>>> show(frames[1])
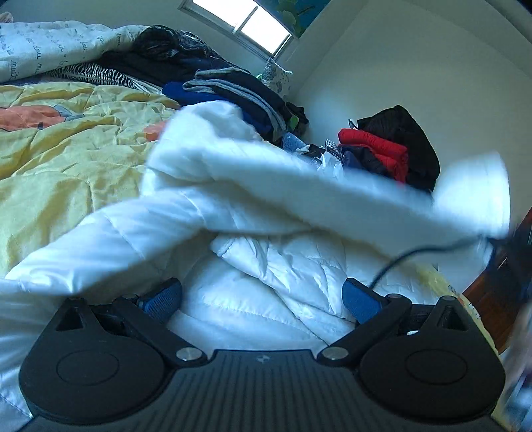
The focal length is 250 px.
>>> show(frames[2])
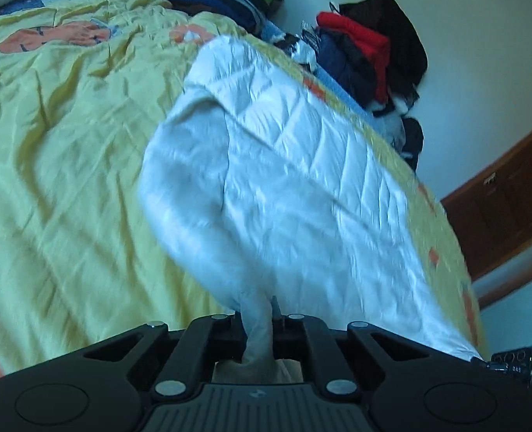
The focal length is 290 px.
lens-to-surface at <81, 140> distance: 0.205 m.
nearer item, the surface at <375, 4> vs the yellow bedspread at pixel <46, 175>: The yellow bedspread at pixel <46, 175>.
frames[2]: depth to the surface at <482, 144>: 1.829 m.
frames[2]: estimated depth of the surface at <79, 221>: 0.173 m.
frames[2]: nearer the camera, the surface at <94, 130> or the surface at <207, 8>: The surface at <94, 130>.
